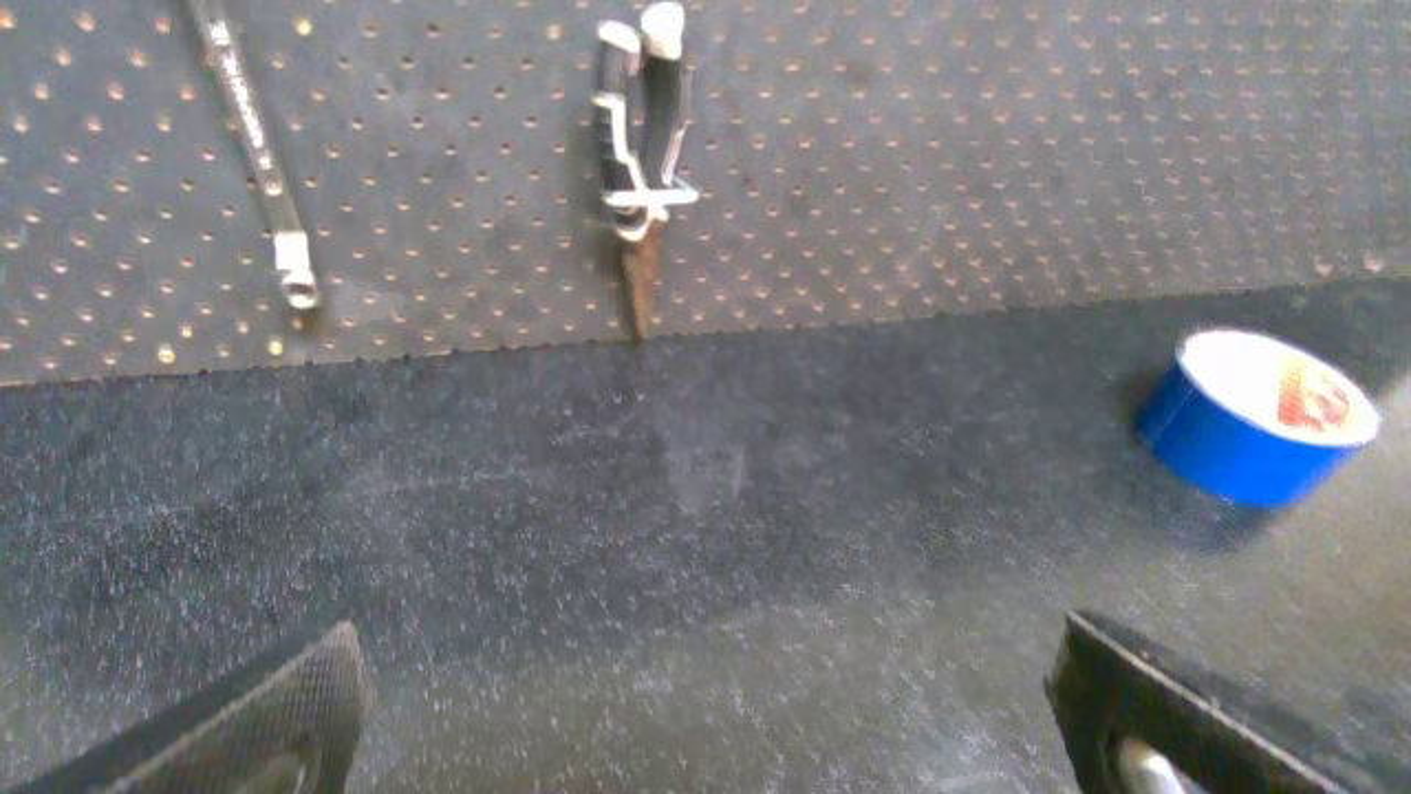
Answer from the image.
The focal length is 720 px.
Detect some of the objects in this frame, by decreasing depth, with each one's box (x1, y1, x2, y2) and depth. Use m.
blue tape roll: [1135, 329, 1380, 507]; 0.344 m
metal pliers: [593, 2, 699, 337]; 0.334 m

